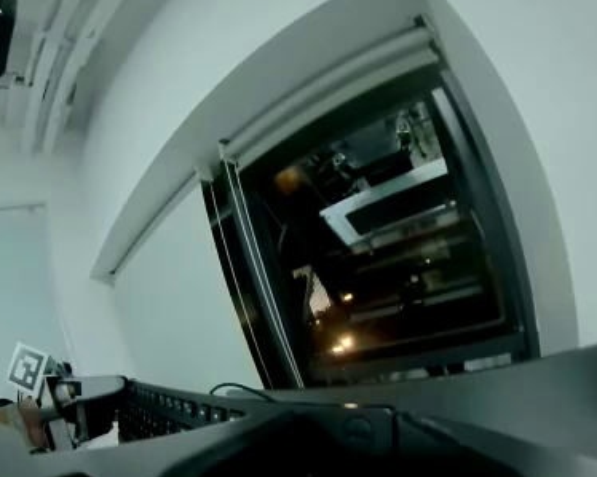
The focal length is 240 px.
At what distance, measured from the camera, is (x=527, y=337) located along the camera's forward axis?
40.0cm

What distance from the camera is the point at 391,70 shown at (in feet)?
1.90

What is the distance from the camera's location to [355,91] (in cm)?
63.7

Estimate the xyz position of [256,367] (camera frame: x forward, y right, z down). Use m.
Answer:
(0.763, -0.162, 0.439)

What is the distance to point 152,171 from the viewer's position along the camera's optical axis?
2.855 ft

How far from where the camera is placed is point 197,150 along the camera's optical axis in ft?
2.81

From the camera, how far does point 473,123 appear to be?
49.1cm

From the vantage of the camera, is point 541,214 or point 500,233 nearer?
point 541,214

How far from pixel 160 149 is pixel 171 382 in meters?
1.14

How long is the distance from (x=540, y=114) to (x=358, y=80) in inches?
19.28

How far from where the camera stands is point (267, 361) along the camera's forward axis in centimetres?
77.3

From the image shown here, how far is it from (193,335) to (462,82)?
124.9cm

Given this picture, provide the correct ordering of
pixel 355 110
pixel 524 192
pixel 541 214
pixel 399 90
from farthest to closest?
pixel 355 110
pixel 399 90
pixel 524 192
pixel 541 214

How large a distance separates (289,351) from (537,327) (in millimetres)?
719

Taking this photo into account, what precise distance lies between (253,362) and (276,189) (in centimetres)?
65.0

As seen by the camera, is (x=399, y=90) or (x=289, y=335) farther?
(x=289, y=335)

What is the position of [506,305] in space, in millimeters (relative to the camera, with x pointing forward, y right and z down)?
(463, 538, 152)

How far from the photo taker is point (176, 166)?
89.5cm

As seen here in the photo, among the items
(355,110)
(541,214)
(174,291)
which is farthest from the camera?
(174,291)

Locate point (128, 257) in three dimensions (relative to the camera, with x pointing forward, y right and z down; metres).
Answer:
(1.353, -1.021, 0.073)

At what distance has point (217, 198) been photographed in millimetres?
911

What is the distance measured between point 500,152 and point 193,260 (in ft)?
3.35

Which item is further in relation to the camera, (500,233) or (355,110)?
(355,110)
